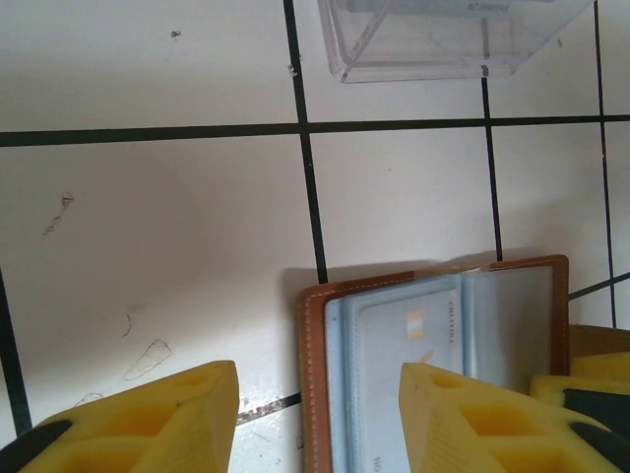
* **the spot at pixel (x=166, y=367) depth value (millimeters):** 126
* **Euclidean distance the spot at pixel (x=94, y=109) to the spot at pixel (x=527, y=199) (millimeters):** 199
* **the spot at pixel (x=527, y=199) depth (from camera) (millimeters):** 203
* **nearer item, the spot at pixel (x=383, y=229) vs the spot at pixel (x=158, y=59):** spot at pixel (x=158, y=59)
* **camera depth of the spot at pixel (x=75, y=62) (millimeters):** 113
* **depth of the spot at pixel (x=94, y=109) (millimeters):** 115
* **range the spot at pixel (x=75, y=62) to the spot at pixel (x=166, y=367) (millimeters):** 96
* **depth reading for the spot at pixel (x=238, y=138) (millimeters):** 135
